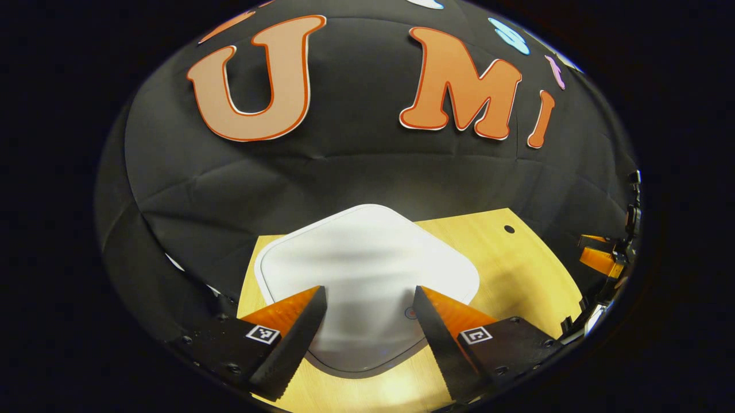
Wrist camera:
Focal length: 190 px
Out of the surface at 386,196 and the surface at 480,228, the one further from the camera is the surface at 480,228.
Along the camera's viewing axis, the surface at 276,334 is 2.6 inches out.
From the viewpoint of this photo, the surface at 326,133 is 14.0 inches away.
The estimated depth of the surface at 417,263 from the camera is 8.6 inches.
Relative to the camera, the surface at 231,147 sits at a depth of 12.9 inches.
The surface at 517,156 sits 19.1 inches from the camera.
